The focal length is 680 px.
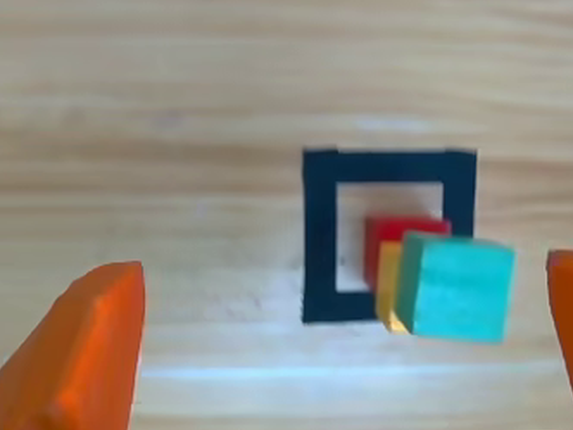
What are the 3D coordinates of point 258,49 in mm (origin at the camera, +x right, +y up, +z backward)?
(-16, 93, -388)

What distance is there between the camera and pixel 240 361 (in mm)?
403

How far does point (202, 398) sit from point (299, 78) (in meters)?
0.196

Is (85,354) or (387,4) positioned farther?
(387,4)

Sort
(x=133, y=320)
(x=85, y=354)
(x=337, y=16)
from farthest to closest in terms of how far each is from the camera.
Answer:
(x=337, y=16), (x=133, y=320), (x=85, y=354)

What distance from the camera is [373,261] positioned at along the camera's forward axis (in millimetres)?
388

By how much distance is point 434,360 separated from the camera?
0.406 meters

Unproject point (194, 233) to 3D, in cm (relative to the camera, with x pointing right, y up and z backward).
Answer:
(-5.3, -1.1, -39.6)

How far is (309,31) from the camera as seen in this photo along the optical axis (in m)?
0.388

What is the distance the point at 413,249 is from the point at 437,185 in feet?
0.252

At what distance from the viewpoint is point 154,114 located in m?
0.389

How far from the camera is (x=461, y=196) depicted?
39.8 centimetres

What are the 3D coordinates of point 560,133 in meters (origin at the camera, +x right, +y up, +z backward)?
(0.161, 0.048, -0.397)

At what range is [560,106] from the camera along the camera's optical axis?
39.6 centimetres

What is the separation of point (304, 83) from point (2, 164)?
0.581 ft

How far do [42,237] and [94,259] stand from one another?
0.104 ft

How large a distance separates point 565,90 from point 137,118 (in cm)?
24.8

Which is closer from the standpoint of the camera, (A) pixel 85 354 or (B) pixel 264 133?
(A) pixel 85 354

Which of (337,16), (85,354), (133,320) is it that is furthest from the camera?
(337,16)

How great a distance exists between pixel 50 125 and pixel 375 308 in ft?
0.703

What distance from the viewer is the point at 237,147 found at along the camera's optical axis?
1.287 feet

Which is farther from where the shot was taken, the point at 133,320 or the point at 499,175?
the point at 499,175

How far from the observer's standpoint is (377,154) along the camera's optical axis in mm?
395
